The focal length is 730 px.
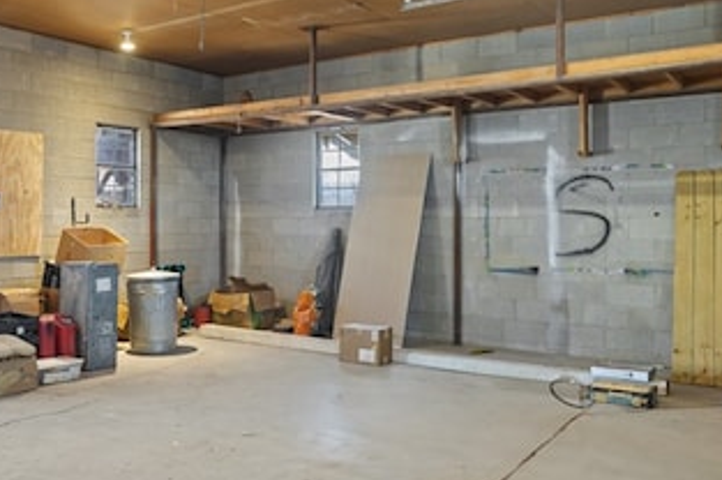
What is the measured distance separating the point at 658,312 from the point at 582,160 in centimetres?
146

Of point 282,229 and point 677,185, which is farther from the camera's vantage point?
point 282,229

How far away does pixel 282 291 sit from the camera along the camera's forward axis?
28.0ft

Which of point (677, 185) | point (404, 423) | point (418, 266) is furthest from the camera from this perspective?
point (418, 266)

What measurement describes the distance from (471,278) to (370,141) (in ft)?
5.97

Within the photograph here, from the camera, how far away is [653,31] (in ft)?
21.3

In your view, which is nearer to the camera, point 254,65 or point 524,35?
point 524,35

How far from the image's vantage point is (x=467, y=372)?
6182 millimetres

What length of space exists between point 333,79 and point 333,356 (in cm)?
320

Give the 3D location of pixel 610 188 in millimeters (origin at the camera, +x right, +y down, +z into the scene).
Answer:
(2172, -469, 6782)

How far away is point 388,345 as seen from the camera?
6.52 m

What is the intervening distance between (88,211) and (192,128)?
168 centimetres

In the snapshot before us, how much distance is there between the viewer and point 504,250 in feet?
23.9

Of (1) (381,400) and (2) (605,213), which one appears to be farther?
(2) (605,213)

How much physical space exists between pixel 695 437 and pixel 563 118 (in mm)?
3322

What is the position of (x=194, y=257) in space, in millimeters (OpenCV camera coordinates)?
(-1983, 202, 8547)

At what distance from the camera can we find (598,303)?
269 inches

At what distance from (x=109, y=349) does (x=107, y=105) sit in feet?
9.21

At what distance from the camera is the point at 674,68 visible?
5.29m

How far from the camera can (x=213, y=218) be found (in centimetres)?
880

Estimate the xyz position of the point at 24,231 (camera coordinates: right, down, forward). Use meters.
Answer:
(-3.14, -0.07, 6.52)

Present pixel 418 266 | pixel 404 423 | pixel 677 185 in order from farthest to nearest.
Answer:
pixel 418 266, pixel 677 185, pixel 404 423

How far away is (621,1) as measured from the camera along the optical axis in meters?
6.15
